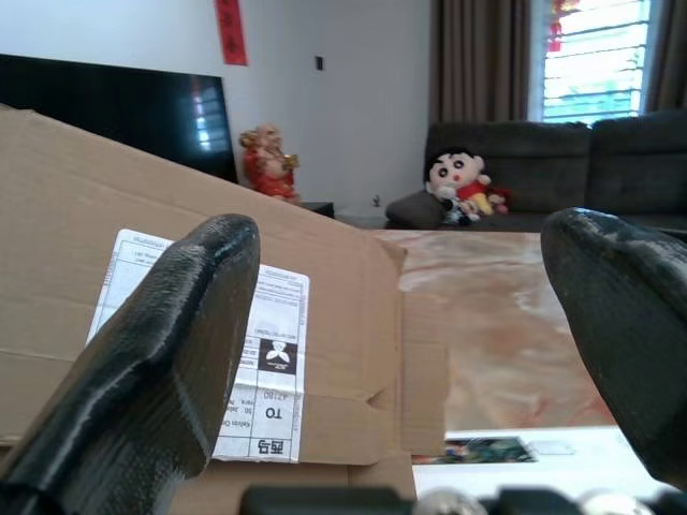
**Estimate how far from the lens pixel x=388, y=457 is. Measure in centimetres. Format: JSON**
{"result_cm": 23.2}

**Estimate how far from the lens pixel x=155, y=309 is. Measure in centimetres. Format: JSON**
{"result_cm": 6.1}

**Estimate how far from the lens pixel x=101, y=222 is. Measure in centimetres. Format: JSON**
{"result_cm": 19.3}

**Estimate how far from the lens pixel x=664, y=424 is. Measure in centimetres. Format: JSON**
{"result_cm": 6.7}

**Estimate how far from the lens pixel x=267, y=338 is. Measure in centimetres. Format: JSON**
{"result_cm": 21.7}

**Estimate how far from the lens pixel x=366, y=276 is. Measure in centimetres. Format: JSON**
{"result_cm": 27.5}

